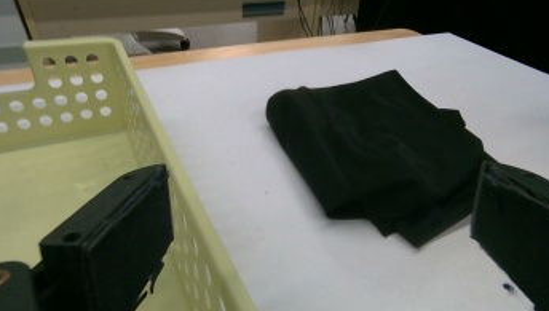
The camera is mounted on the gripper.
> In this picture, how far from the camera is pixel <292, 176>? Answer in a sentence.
From the lens, pixel <292, 176> is about 11.4 in away.
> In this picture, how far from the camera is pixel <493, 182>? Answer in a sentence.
From the lens, pixel <493, 182> is about 3.1 in away.
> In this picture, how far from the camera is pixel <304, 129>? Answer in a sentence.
From the lens, pixel <304, 129> is about 11.7 in away.
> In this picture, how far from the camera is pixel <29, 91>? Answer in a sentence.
From the lens, pixel <29, 91> is about 10.8 in away.
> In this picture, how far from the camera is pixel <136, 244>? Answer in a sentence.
From the lens, pixel <136, 244> is about 3.0 in away.
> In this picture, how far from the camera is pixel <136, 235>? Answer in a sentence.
From the lens, pixel <136, 235> is about 3.1 in away.
